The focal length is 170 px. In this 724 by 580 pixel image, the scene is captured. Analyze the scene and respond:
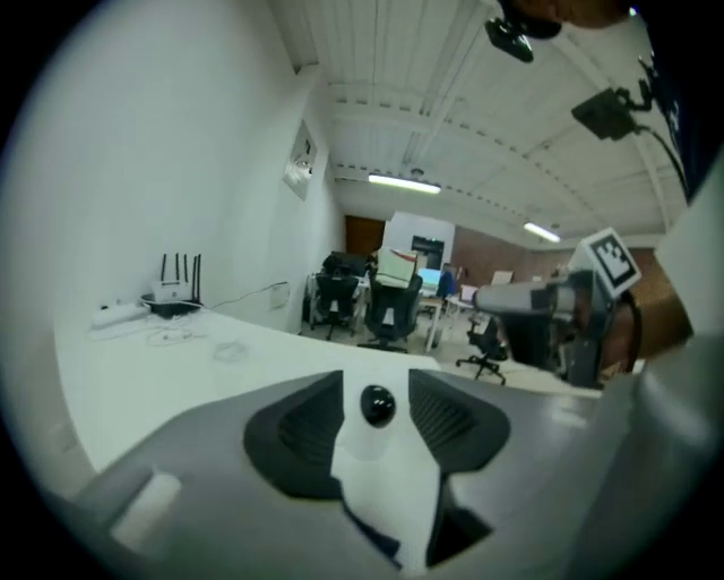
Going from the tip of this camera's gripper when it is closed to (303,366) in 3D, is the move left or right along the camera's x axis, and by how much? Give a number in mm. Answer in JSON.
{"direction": "left", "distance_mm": 180}

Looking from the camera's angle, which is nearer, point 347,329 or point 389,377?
point 389,377

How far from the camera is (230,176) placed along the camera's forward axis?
2.263 ft

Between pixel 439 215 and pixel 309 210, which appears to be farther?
pixel 439 215

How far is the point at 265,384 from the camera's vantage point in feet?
0.995

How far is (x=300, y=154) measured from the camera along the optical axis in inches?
44.49

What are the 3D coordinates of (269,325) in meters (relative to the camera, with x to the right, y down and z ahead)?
(-0.798, 0.300, 1.231)

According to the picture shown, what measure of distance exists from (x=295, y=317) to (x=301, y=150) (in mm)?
1642

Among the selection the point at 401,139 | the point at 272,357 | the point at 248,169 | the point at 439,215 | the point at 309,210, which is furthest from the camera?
the point at 439,215

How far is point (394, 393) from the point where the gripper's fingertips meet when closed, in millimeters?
322

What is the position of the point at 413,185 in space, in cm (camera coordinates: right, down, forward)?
(68.5, -162.9, 242.7)

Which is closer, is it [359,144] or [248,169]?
[248,169]

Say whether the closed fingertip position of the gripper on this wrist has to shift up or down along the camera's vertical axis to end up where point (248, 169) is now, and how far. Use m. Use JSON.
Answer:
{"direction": "up", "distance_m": 0.785}

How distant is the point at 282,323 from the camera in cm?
145.8

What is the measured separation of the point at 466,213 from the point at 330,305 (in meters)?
3.552

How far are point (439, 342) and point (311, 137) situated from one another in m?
3.069

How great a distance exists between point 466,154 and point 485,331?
2406 mm

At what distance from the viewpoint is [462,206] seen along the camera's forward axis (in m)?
3.267

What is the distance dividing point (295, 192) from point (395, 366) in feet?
4.801

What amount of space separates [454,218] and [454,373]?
3243mm

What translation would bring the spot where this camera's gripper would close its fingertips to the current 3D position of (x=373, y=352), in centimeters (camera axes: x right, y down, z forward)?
(0.5, 16.3, 43.9)

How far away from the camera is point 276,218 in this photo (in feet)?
3.557

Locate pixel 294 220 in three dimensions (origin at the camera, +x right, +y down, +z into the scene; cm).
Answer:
(-66.3, -59.7, 137.6)

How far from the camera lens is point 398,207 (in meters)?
3.450

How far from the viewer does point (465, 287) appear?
2.468m

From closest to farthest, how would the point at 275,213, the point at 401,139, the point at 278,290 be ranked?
the point at 275,213 < the point at 278,290 < the point at 401,139

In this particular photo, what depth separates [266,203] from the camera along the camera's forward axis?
98.5 cm
